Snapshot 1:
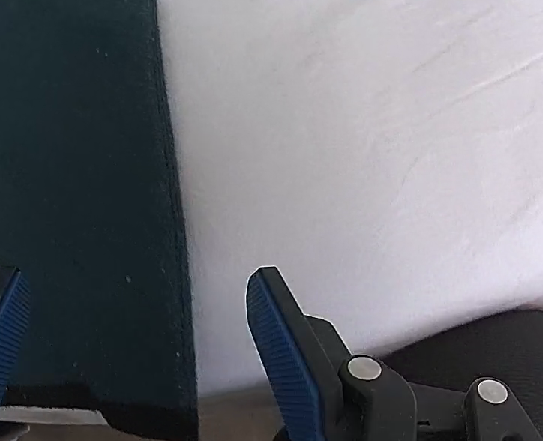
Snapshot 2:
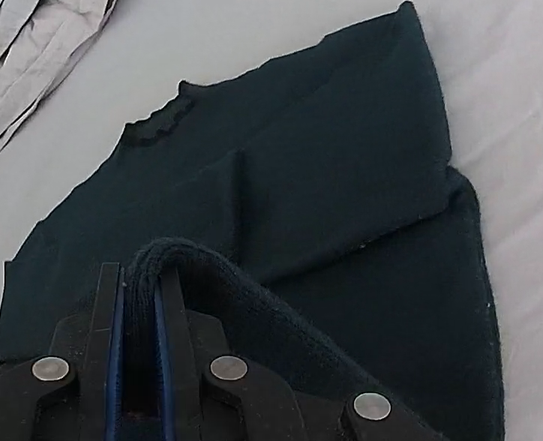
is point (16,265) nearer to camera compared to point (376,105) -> no
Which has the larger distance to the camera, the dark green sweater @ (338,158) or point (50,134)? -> point (50,134)
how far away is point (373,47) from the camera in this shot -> roughly 0.342 m
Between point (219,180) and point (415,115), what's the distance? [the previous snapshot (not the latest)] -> roughly 0.084 m
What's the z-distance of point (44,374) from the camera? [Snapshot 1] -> roughly 0.174 m
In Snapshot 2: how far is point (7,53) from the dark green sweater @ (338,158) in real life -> roughly 0.806 m
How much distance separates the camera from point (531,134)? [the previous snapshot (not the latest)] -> roughly 0.163 m
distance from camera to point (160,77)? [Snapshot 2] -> roughly 0.560 m
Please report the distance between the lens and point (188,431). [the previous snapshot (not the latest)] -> roughly 0.158 m
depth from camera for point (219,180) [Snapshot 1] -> roughly 0.187 m
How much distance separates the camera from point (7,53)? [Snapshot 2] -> roughly 0.796 m
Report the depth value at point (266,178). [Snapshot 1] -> roughly 0.183 m
